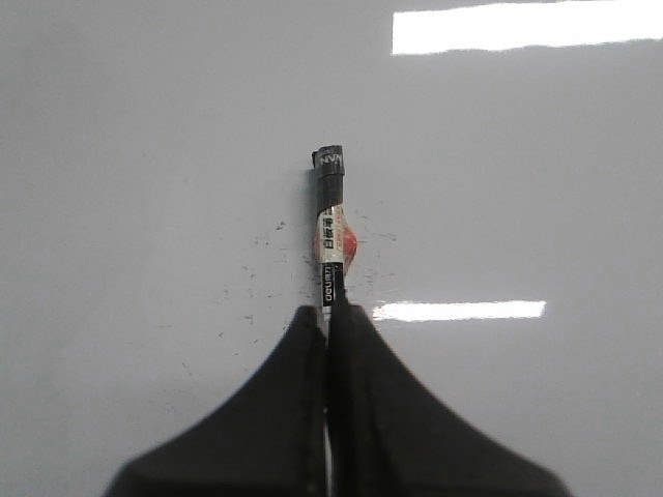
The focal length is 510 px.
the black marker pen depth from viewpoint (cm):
32.7
